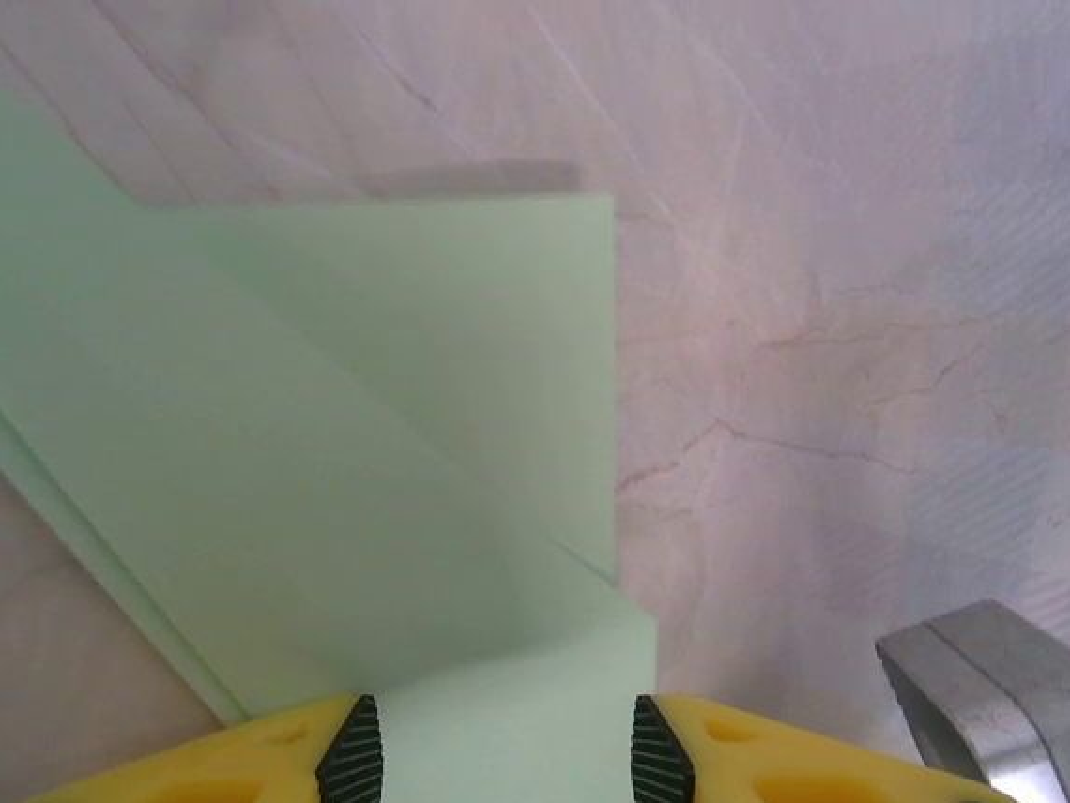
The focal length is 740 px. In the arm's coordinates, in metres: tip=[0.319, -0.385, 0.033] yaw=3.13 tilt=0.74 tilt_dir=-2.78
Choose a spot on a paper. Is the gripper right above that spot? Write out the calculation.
Paper: pixel (293, 530)
Going straight down, the gripper lands at: (442, 690)
Gap right in the picture ≈ -0.020 m
Gap up in the picture ≈ 0.028 m
Picture right, in the arm's axes = (cos(yaw), sin(yaw)) = (cos(3.13), sin(3.13)) = (-1.000, 0.012)
Picture up, in the arm's axes = (-sin(yaw), cos(yaw)) = (-0.012, -1.000)
Move = gap right · picture right + gap up · picture up = -0.020 · (-1.000, 0.012) + 0.028 · (-0.012, -1.000) = (0.020, -0.028) m
Target = tip + move = (0.319, -0.385) + (0.020, -0.028) = (0.339, -0.413) m
Distance to move = √(0.020² + (-0.028)²) = 0.034 m
Lined up (within 0.02 m)? 0.034 ≥ 0.02, so no
